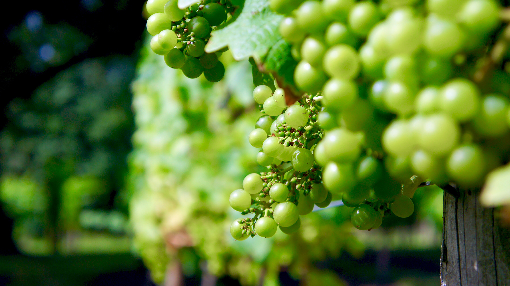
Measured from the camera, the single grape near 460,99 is 167 mm away.
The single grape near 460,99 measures 14 mm across.
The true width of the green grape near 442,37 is 14 mm.
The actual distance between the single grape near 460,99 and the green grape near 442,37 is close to 22 mm.
